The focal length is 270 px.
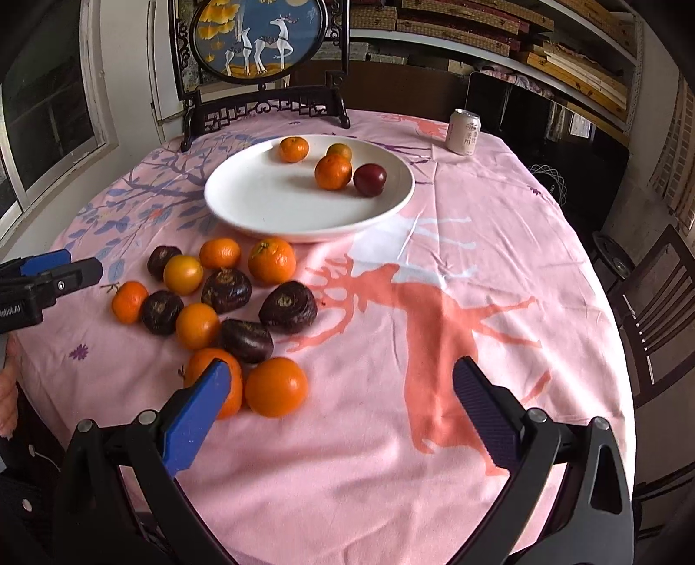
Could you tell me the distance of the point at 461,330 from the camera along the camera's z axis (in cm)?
19.5

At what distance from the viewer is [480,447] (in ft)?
0.439

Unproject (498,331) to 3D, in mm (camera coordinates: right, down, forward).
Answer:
(129, 40, 194)

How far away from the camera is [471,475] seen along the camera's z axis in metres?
0.121

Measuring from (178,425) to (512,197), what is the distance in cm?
45.6

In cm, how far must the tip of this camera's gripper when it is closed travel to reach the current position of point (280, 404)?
5.2

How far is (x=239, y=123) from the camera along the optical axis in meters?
0.554

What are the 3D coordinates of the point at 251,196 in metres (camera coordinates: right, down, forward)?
(-0.115, -0.109, 0.307)

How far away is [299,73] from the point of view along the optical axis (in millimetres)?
1005

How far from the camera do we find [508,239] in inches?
10.80

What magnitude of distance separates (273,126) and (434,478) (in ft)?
2.167

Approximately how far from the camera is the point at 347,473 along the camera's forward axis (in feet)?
0.418

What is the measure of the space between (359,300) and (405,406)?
93mm

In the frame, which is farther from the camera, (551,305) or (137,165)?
(137,165)

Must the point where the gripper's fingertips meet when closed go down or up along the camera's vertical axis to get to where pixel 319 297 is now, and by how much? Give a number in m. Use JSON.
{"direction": "up", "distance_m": 0.025}

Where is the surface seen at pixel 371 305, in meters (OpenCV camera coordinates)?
(0.022, 0.018, 0.214)

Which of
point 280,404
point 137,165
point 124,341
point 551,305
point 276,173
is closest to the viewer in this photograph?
point 280,404

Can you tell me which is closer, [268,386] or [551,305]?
[268,386]

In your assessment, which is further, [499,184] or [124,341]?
[499,184]

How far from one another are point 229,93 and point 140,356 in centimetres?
146.2

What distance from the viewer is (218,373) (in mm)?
96

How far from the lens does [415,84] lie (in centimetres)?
91.6

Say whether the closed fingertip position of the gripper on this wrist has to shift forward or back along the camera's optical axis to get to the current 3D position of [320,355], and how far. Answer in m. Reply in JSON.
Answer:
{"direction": "forward", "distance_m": 0.056}

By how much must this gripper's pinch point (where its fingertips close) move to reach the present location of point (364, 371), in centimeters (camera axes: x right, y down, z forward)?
(1.3, 2.4, 4.8)

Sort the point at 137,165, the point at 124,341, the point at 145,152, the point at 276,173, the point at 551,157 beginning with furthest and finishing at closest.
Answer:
the point at 551,157 → the point at 145,152 → the point at 137,165 → the point at 276,173 → the point at 124,341

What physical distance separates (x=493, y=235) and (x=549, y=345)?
149mm

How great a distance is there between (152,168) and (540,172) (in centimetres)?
143.6
